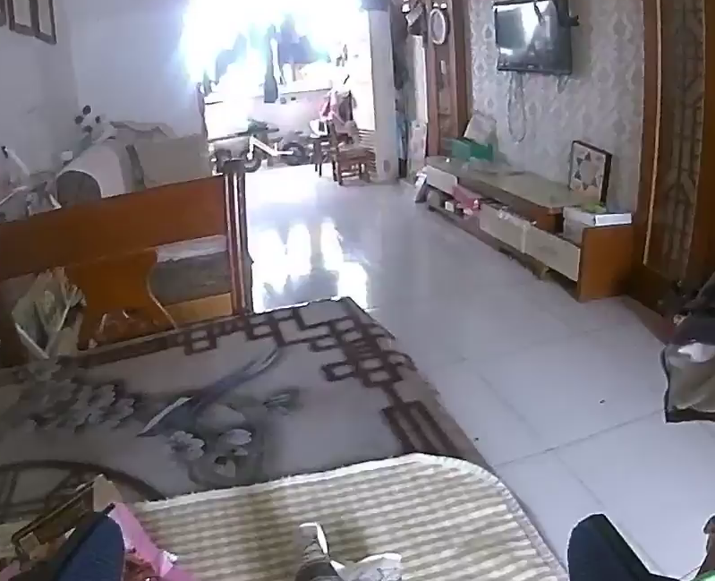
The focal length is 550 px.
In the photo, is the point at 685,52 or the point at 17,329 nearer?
the point at 17,329

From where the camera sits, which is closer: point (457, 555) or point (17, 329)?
point (457, 555)

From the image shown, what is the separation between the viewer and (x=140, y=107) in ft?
10.779

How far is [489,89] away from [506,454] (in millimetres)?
2816

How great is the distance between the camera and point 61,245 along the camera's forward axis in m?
0.697

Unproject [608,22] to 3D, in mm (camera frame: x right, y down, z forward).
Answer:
(1258, -1403, 2363)

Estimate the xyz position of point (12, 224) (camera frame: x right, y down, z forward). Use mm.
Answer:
(-483, -110, 668)

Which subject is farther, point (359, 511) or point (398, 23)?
point (398, 23)

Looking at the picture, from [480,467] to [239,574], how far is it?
0.220m

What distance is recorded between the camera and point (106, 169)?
8.080ft

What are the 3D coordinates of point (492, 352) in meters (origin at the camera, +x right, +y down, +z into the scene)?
(0.529, 0.234, 2.101)

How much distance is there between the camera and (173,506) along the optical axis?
41.2 cm

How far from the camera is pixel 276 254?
3315mm

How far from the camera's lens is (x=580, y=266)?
2454 mm

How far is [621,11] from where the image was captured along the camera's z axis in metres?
2.251

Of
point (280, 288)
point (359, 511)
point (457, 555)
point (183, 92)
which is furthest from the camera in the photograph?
point (183, 92)

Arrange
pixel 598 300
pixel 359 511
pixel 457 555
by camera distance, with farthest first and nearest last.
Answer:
pixel 598 300
pixel 359 511
pixel 457 555

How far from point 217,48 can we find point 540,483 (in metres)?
4.839

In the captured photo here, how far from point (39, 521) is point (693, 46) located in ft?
8.349

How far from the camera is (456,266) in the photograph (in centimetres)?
297.7

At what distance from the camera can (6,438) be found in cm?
51.2

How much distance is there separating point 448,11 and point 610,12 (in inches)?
65.32

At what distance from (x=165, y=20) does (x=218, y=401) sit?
3348 mm
